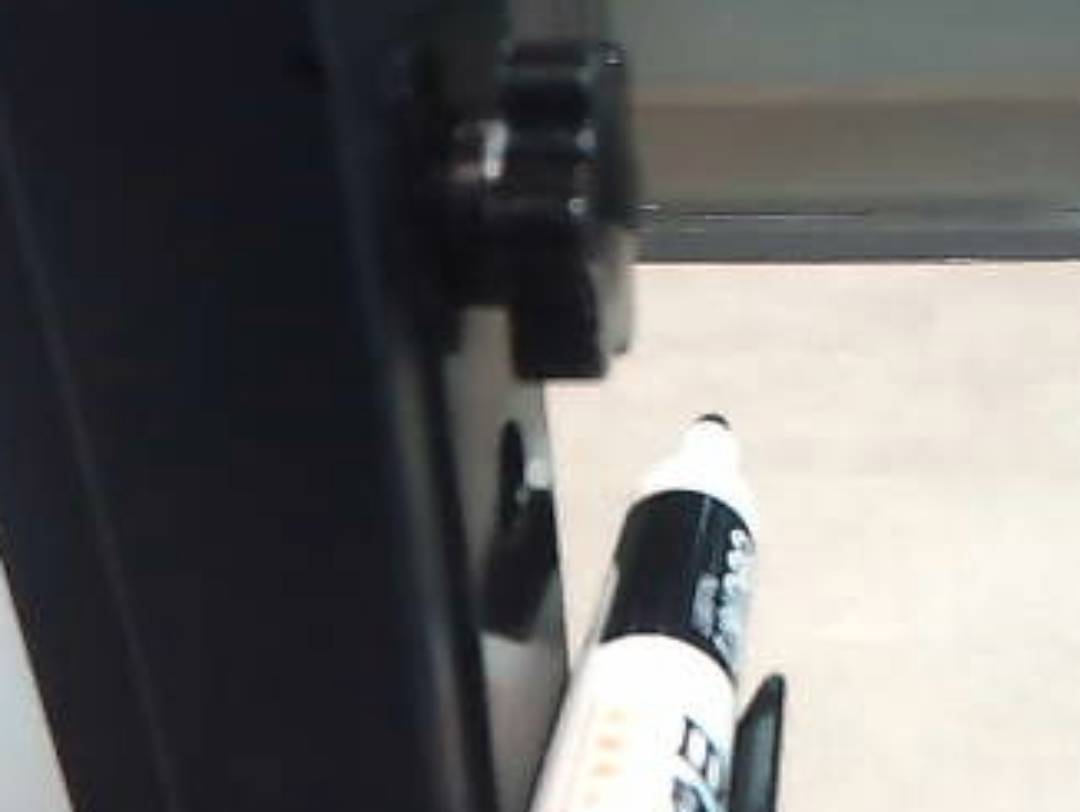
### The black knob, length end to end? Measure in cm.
2.1 cm

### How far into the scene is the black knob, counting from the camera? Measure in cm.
9.1 cm

